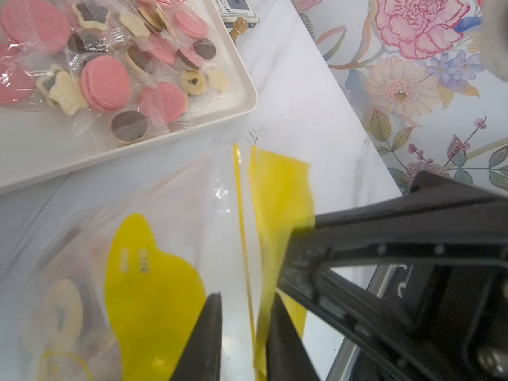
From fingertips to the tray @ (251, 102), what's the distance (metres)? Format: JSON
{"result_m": 0.28}
